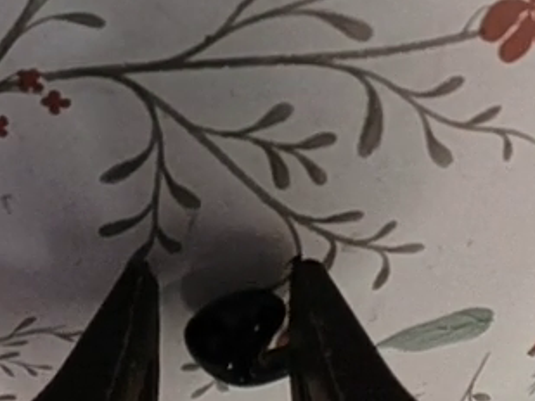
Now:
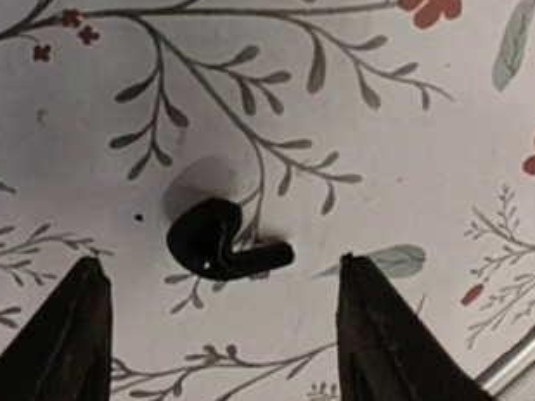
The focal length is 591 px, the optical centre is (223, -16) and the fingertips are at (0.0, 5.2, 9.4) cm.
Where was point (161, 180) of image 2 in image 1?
[170, 270]
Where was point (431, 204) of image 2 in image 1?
[505, 263]
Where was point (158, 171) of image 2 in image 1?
[164, 260]
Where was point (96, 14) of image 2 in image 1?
[63, 75]
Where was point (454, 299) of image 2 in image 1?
[521, 352]
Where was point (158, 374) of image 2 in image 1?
out of view
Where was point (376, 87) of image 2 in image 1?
[447, 140]
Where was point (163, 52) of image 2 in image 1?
[160, 119]
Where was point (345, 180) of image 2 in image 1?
[403, 250]
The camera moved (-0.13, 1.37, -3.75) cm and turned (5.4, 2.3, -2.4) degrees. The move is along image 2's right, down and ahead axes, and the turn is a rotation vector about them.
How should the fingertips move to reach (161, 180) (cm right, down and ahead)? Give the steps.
Same point in image 1: (170, 270)
Lens distortion: noticeable, but triangulation still works here
Corrected for the turn = (170, 270) rotated by (-5.4, -2.3, 2.4) degrees = (129, 341)
Parallax in y = 341 − 180 = 161 px
Pixels from centre = 341 − (-16) = 357 px
Depth = (focal length × move down − pixels from centre × move ahead) / parallax = (591 × 1.37 − 357 × (-3.75)) / 161 = (809.67 − (-1338.75)) / 161 = 2148.42 / 161 = 13.3 cm
Right of the camera ≈ -1.5 cm
Down from the camera ≈ 4.6 cm
From the fingertips = (right, down, depth) − fingertips = (-1.5, 4.6, 13.3) − (0.0, 5.2, 9.4) = (-1.5, -0.6, 3.9) cm
Would the fingertips close on that exact spot? no
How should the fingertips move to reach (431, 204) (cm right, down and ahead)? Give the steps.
Same point in image 1: (505, 263)
Lens distortion: too large to triangulate
Estimated depth ≈ 13.8 cm
Right of the camera ≈ 5.3 cm
Down from the camera ≈ 5.6 cm
From the fingertips = (right, down, depth) − fingertips = (5.3, 5.6, 13.8) − (0.0, 5.2, 9.4) = (5.3, 0.4, 4.4) cm
Would the fingertips close on that exact spot? no
